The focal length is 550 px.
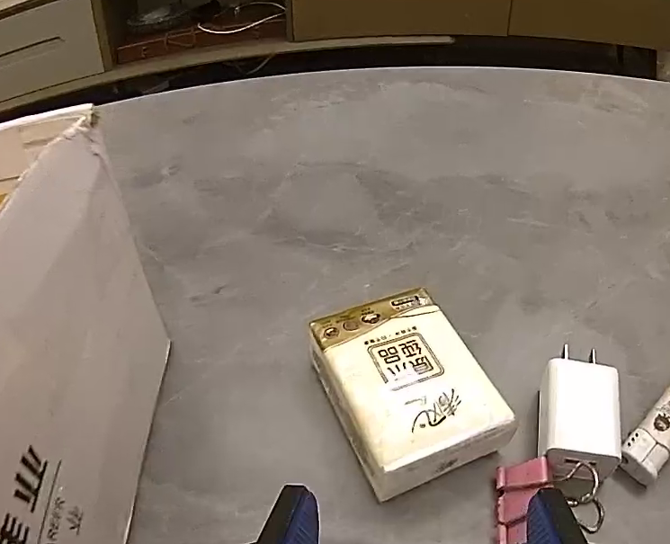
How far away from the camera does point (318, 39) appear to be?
1.365 meters

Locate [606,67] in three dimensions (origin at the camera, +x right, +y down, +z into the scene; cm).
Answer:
(89.3, -73.8, 164.6)

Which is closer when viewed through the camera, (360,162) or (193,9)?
(360,162)

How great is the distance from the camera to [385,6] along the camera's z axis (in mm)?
1316

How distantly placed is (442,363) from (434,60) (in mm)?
1533

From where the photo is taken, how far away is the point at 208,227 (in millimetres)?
317

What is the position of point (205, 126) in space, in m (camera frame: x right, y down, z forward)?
(-0.102, -0.114, 0.413)

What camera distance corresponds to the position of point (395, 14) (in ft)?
4.369

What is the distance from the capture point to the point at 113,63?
4.471ft

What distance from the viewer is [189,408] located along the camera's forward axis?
0.225m

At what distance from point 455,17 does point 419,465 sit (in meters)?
1.420

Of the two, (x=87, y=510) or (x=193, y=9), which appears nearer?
(x=87, y=510)

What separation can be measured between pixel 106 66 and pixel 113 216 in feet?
4.612

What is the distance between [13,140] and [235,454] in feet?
0.489

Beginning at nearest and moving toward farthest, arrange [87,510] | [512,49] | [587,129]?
[87,510] → [587,129] → [512,49]

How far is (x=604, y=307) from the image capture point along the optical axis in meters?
0.254

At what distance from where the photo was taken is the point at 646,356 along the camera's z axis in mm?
229

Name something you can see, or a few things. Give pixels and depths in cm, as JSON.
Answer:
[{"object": "grey counter", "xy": [602, 215], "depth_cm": 31.1}]
